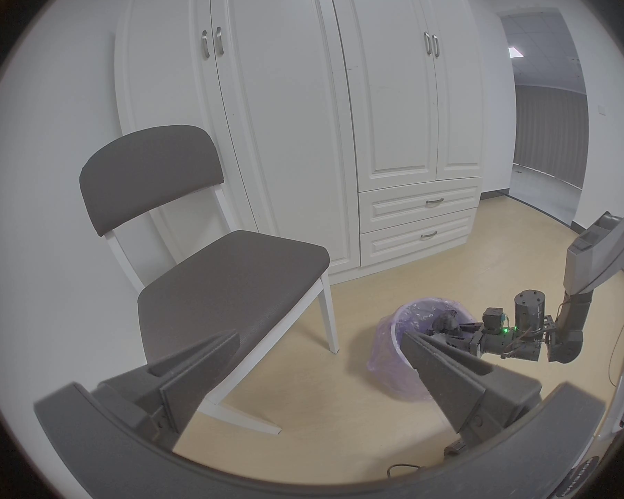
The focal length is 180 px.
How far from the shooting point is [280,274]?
332 millimetres

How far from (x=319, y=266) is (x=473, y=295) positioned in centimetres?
81.5

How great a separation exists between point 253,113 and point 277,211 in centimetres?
34.2

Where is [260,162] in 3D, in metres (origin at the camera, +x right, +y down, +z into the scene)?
(-0.170, -0.285, 0.539)

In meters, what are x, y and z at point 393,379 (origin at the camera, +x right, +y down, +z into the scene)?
(0.200, 0.328, 0.361)

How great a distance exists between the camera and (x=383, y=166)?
0.61 meters

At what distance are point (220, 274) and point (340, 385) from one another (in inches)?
19.64

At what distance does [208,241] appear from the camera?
0.64 meters

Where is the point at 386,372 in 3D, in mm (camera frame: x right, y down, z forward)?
(185, 314, 378)

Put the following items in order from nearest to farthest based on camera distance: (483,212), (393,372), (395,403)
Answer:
(393,372) < (395,403) < (483,212)

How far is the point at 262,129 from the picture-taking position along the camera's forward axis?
19.13 inches

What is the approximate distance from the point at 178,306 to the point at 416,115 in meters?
0.94

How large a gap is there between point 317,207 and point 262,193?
0.21m

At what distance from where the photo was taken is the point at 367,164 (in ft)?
1.97

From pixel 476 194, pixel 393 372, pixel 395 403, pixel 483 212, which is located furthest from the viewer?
pixel 483 212

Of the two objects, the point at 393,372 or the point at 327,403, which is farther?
the point at 327,403

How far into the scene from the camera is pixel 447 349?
56mm

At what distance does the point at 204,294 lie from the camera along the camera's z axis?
1.021ft

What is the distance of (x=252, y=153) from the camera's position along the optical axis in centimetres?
52.0

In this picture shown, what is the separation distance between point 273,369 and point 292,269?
0.47 m

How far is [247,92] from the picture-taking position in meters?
0.42

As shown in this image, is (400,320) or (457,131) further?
(457,131)
